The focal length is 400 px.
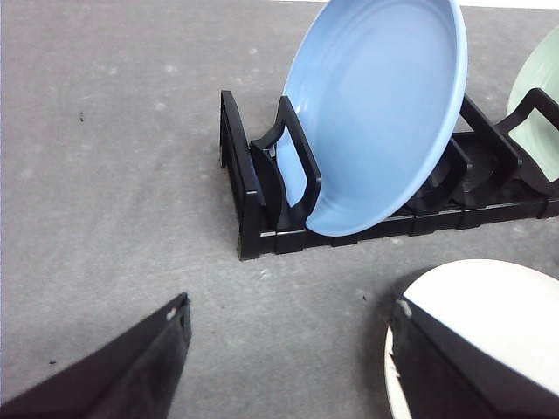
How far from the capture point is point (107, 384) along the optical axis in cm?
7.7

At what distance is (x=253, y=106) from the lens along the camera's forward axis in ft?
1.521

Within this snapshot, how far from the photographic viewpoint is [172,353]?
10.4cm

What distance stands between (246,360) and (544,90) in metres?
0.416

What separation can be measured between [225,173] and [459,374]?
0.328 metres

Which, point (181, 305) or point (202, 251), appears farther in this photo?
point (202, 251)

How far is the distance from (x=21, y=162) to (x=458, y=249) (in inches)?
15.83

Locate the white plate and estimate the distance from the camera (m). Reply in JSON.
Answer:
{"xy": [489, 305], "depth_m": 0.318}

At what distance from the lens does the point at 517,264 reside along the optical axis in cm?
35.9

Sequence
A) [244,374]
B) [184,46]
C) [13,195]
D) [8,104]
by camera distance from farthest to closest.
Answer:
[184,46] > [8,104] > [13,195] > [244,374]

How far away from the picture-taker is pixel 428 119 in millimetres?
249

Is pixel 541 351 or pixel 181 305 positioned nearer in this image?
pixel 181 305

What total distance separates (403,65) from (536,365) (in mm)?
242

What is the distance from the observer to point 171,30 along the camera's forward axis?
0.550 meters

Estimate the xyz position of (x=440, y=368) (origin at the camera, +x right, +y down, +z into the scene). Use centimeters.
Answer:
(3.3, 3.5, 8.8)

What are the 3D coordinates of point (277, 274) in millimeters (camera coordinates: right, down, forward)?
(-11, 53, 319)

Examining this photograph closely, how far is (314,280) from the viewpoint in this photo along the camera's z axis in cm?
32.0

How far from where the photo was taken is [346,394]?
0.266 metres
